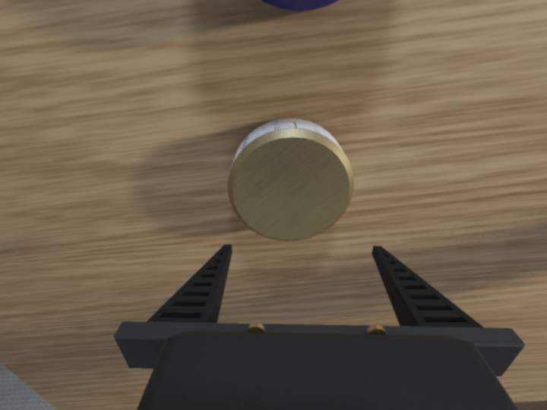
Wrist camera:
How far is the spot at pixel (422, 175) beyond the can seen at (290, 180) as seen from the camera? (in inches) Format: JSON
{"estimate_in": 1.4}
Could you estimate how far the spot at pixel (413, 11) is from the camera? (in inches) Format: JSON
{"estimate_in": 6.0}
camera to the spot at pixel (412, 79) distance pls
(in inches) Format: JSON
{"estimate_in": 6.7}
